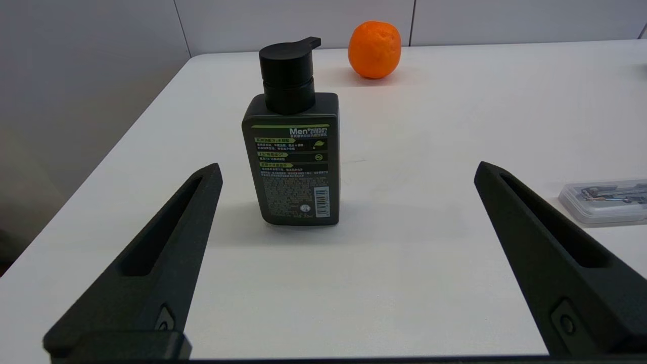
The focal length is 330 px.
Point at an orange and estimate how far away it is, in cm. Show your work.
Position in the image: (376, 43)
Edge pixels: (348, 45), (400, 53)
Apparent span = √((400 − 348)² + (53 − 45)²) = 53 px
Actual span ≈ 7.3 cm
Distance from the camera = focal length × actual span / apparent span = 330 × 7.3 / 53 = 45.5 cm
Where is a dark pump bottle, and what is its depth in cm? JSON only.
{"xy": [290, 120], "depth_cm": 20.7}
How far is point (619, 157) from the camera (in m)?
0.326
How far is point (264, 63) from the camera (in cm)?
19.2
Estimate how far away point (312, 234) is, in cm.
26.6
